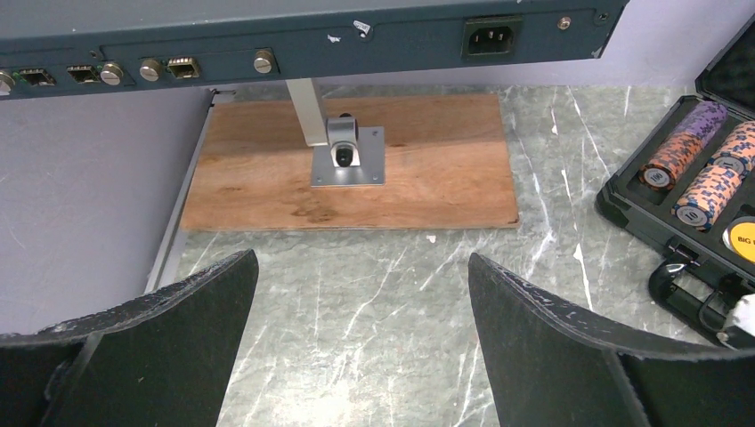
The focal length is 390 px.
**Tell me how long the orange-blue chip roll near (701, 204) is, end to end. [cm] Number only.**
7.8

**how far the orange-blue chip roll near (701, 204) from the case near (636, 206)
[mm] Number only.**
60

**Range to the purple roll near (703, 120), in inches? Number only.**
18.2

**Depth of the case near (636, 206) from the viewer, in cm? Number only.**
43.3

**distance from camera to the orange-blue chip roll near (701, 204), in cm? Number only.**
40.9

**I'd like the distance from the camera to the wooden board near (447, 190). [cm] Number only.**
50.4

